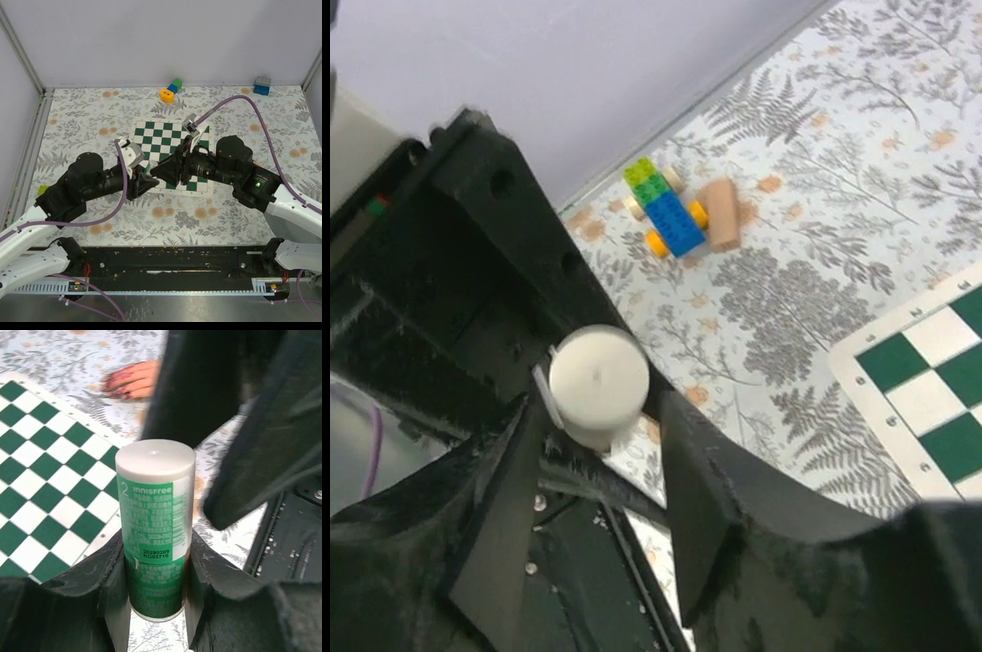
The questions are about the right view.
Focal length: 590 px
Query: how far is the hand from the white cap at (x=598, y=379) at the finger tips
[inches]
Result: 0.6 in.
